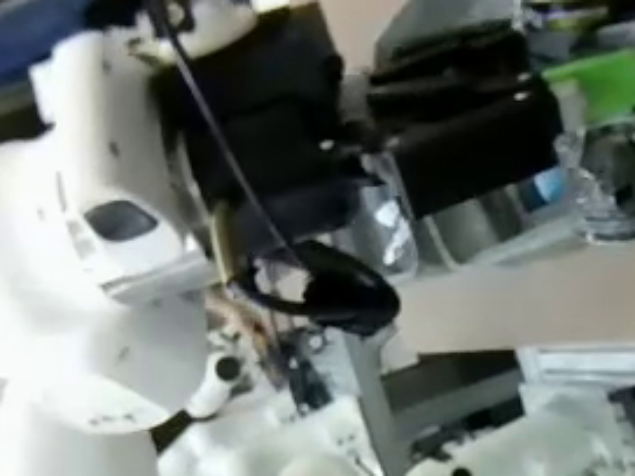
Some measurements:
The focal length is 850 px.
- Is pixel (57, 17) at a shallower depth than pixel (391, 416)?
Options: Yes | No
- No
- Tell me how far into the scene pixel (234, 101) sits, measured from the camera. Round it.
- 1 ft
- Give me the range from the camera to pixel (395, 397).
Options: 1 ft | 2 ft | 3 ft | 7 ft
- 7 ft
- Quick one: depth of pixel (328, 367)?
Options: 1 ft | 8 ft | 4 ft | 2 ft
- 8 ft
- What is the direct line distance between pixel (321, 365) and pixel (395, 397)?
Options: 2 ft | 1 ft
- 1 ft
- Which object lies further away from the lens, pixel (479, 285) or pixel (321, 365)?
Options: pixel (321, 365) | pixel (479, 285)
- pixel (321, 365)
